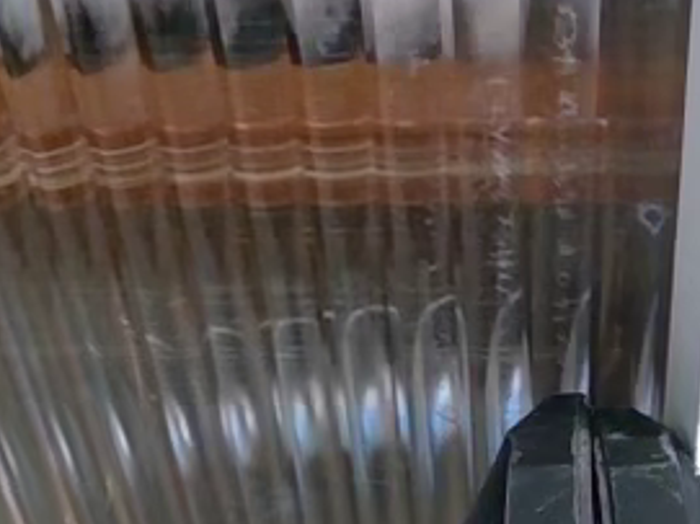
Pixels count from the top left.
20 centimeters: is point [114, 112] farther than that from the camera? Yes or no?
no
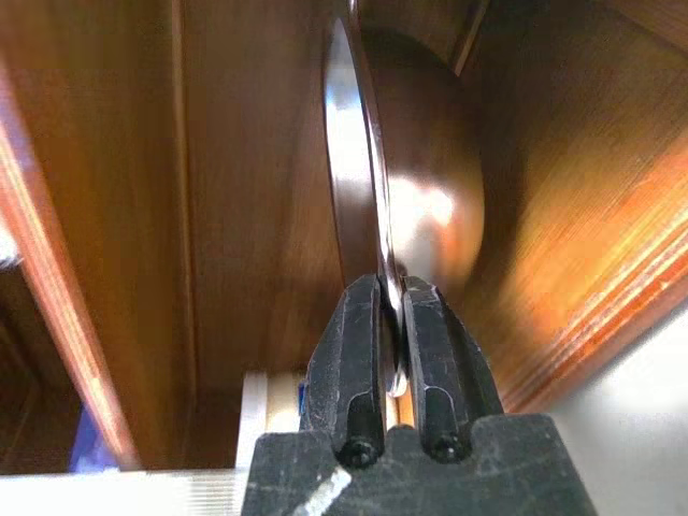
7.6 centimeters: is point [432, 277] farther than that from the camera? Yes or no?
yes
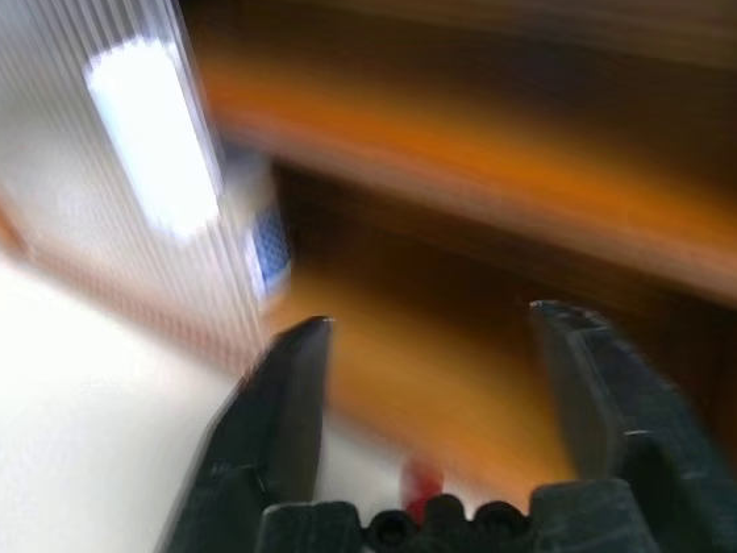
3 centimeters: is point [695, 516] farther than that from the camera? Yes or no?
yes
